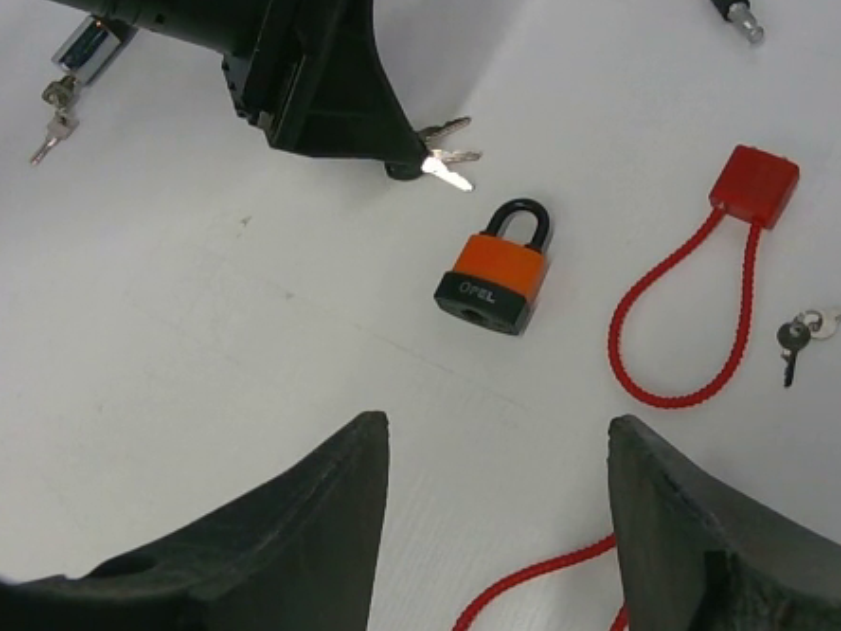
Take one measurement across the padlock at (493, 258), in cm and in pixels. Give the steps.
Physical span ≈ 4.2 cm
Edge pixels: (464, 247), (542, 276)
Span in the image = √((542 − 464)² + (276 − 247)²) = 83 px
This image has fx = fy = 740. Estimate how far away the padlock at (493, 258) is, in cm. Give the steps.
Distance = focal length × physical span / span in the image = 740 × 4.2 / 83 = 37.4 cm
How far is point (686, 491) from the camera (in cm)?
10.1
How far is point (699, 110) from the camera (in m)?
0.400
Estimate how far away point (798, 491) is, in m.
0.325
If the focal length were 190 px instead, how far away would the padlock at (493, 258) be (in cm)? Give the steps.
Distance = focal length × physical span / span in the image = 190 × 4.2 / 83 = 9.6 cm
